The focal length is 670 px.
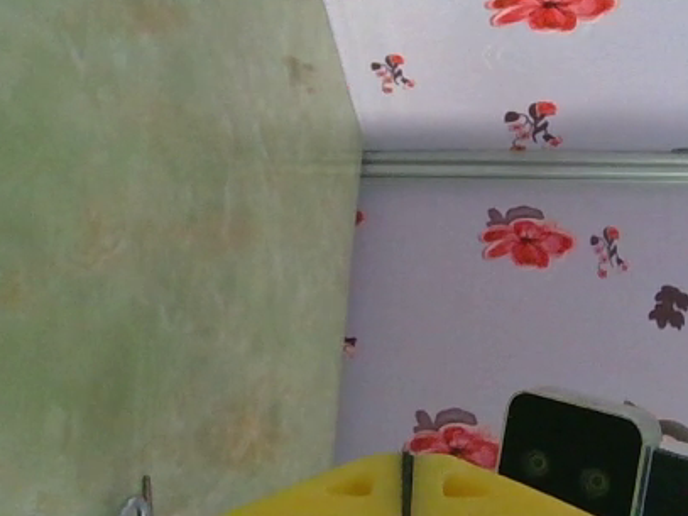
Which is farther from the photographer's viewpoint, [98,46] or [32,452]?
[98,46]

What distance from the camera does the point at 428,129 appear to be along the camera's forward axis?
828 millimetres

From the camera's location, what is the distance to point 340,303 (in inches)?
29.73

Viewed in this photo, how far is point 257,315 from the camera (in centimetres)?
47.0

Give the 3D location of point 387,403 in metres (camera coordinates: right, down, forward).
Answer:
(0.054, 0.173, 0.798)

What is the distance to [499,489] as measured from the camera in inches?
3.03

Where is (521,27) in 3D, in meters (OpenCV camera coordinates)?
(0.177, -0.229, 0.641)

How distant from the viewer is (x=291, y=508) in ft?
0.24

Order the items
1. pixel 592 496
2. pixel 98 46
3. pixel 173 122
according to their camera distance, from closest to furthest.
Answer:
1. pixel 592 496
2. pixel 98 46
3. pixel 173 122

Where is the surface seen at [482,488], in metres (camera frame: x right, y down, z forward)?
(0.016, 0.027, 0.078)

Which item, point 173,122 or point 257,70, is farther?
point 257,70

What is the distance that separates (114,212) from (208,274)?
0.347 feet

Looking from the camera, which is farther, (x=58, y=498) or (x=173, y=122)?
(x=173, y=122)

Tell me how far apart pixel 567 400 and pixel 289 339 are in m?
0.38

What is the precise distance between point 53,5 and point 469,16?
476 millimetres

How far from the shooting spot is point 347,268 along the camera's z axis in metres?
0.78

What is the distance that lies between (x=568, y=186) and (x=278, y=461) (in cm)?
53.7

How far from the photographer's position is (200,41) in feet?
1.19

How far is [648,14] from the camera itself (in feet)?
1.97

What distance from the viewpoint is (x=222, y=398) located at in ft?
1.35

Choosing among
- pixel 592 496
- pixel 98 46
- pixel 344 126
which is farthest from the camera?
pixel 344 126

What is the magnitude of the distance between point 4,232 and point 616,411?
19.7cm

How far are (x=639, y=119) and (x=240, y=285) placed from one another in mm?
559
